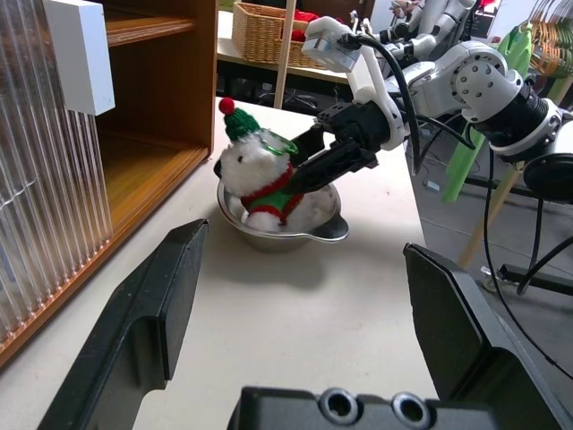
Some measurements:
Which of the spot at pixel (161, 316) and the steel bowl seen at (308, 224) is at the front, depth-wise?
It looks like the spot at pixel (161, 316) is nearer.

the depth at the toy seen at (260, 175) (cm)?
Depth: 30.6 centimetres.

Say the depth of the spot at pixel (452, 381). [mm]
That's 77 millimetres.

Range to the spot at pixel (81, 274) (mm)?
The camera is 241 millimetres from the spot at pixel (81, 274).

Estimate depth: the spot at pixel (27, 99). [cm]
It's 17.3 centimetres away.

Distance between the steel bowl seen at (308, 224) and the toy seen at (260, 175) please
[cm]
Looks like 6.2 centimetres.

